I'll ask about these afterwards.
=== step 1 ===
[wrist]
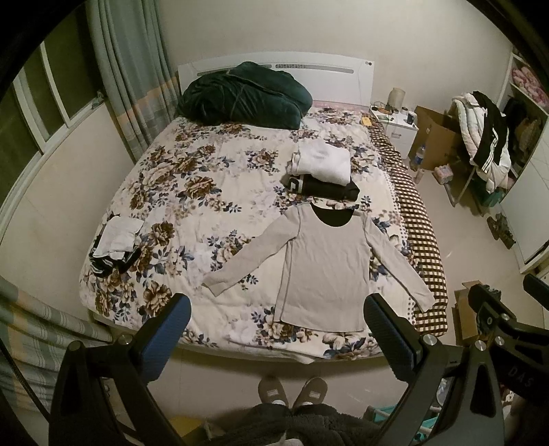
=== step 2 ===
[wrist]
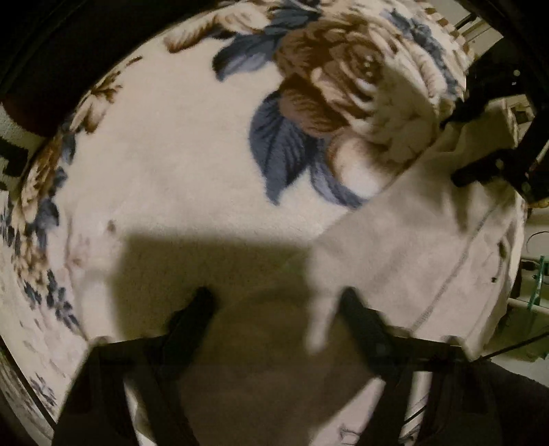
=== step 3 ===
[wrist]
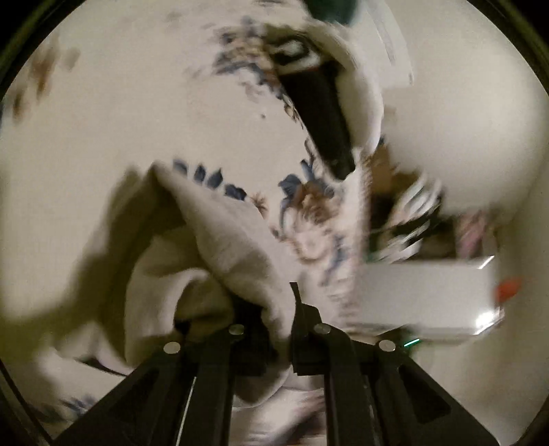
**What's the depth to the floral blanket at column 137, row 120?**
96 mm

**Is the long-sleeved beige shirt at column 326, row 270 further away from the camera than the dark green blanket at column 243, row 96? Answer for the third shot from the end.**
No

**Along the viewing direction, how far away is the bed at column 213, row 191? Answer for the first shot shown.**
877 mm

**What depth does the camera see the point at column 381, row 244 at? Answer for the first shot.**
684 mm

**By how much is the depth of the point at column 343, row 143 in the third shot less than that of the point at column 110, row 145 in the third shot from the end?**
669 mm

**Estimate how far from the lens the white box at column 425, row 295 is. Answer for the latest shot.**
1648 mm

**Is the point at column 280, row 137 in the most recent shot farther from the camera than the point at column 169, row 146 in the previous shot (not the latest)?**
Yes

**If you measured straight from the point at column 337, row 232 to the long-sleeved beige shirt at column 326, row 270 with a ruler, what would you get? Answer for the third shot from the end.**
158 mm

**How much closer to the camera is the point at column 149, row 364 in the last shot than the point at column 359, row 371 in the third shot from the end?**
724 mm

